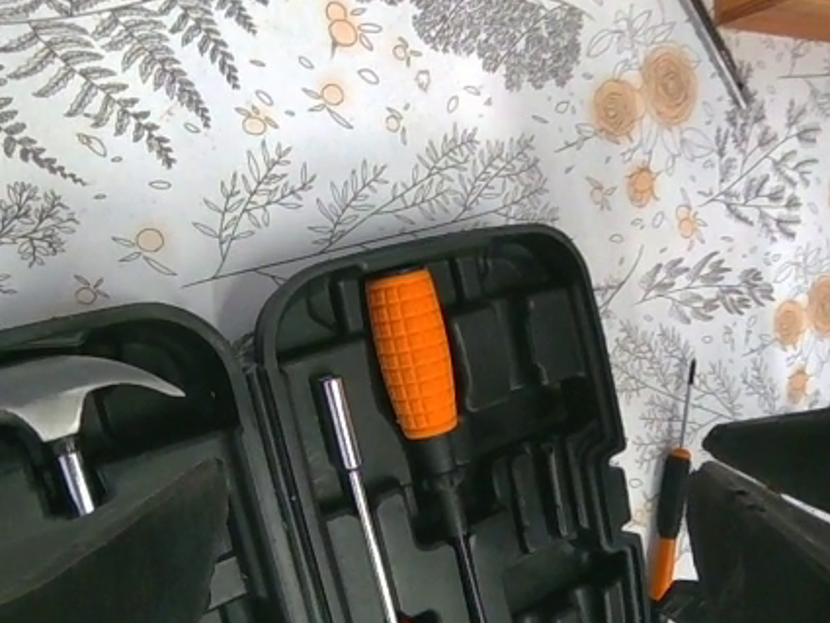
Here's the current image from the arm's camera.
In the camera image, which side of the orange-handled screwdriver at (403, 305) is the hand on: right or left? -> right
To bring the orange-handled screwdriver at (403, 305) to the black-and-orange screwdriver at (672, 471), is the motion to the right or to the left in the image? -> right
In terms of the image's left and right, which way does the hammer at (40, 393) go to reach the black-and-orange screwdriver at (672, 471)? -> right
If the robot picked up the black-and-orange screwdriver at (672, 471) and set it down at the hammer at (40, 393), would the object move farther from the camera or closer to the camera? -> closer
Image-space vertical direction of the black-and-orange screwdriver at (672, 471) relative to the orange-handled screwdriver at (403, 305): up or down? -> down
